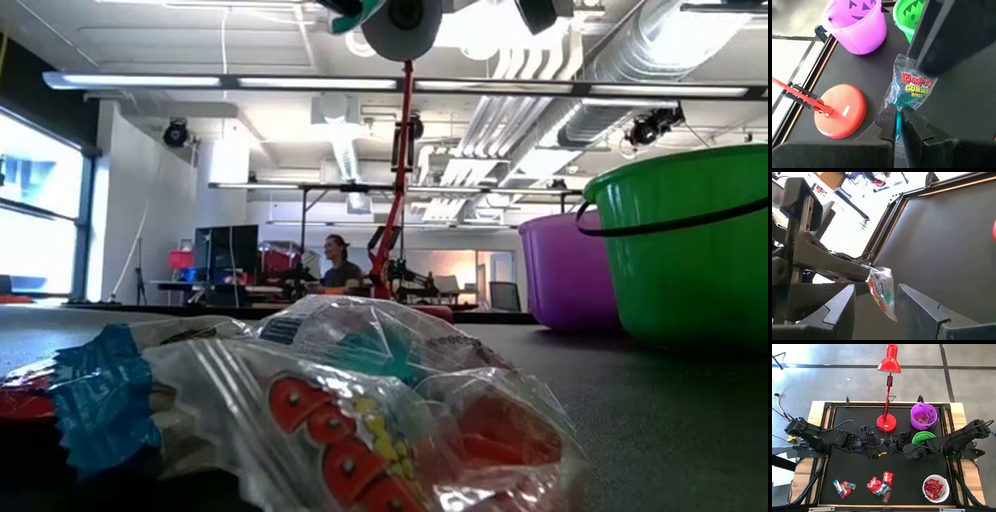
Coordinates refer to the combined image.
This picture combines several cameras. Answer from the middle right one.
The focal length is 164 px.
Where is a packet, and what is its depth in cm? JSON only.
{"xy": [881, 290], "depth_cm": 12.6}
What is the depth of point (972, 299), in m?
0.316
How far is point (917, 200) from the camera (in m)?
0.594
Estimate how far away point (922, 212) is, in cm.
54.7
